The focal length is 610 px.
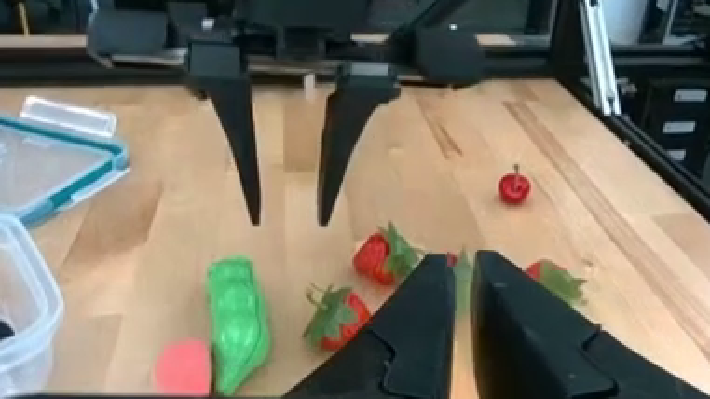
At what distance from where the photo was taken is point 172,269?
1.307 feet

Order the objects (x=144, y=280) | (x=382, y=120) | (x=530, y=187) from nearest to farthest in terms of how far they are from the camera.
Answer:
(x=144, y=280) → (x=530, y=187) → (x=382, y=120)

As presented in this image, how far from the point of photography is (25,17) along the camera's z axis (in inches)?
88.59

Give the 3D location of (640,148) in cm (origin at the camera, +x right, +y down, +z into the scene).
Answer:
(27.6, -4.9, 55.9)

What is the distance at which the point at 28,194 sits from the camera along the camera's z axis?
1.517ft

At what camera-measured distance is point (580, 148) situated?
0.558 m

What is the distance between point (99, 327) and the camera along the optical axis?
0.354 meters

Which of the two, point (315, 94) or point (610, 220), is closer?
point (610, 220)

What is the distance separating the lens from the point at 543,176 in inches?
20.08

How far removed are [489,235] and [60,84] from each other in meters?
0.480

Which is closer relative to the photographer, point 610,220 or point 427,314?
point 427,314

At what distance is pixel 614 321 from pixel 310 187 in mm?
247

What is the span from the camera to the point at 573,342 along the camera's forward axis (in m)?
0.069

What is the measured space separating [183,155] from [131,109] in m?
0.120

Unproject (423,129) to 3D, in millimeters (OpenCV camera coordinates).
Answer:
(68, -68, 585)

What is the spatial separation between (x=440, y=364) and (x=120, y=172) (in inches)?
18.69

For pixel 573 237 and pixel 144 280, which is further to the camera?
pixel 573 237

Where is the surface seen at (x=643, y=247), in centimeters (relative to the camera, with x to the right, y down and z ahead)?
(21.2, 3.5, 42.6)

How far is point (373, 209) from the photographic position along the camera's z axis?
0.462 m

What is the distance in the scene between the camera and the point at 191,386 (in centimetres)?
30.0

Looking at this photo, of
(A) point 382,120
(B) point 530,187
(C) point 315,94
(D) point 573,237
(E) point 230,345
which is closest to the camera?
(E) point 230,345

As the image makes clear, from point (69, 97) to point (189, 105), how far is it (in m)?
0.120

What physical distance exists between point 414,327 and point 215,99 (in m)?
0.232
